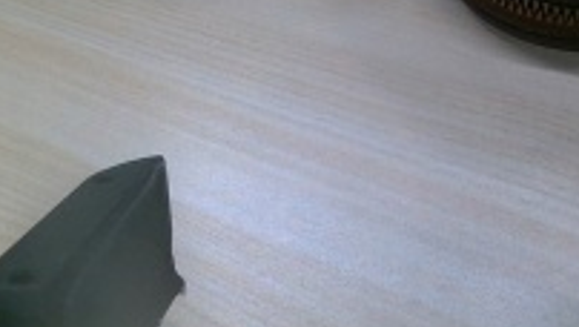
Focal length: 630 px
Query: Of the surface at (x=374, y=265) and the surface at (x=268, y=12), which is a longer way from the camera? Use a full sentence.
Result: Of the surface at (x=374, y=265) and the surface at (x=268, y=12), the more remote from the camera is the surface at (x=268, y=12).
Query: Judge whether the surface at (x=485, y=233) lies more than 7 cm away from the camera. (yes/no)
Result: Yes
Query: How far does the camera sit from the surface at (x=339, y=291) in centimeters? Round it. Use a full sentence.
Result: From where the picture was taken, the surface at (x=339, y=291) is about 14 cm away.
Query: Does the camera see the surface at (x=104, y=35) at a greater distance than the surface at (x=445, y=70)? (yes/no)
Result: Yes
